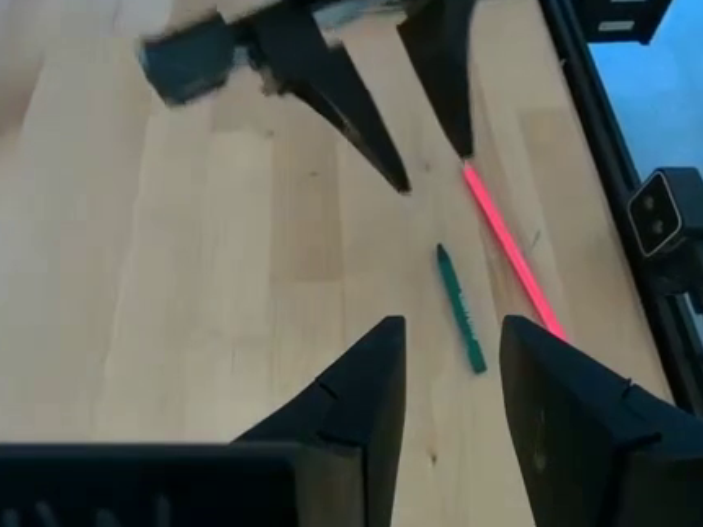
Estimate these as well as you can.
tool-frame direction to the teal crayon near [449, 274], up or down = down
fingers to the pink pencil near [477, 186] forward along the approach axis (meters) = 0.276
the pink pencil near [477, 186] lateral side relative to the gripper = right
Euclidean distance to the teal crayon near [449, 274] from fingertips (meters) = 0.236
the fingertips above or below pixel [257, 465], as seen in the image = above
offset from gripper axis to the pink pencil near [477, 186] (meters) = 0.041 to the right; 0.025 down
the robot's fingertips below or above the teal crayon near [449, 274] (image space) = below
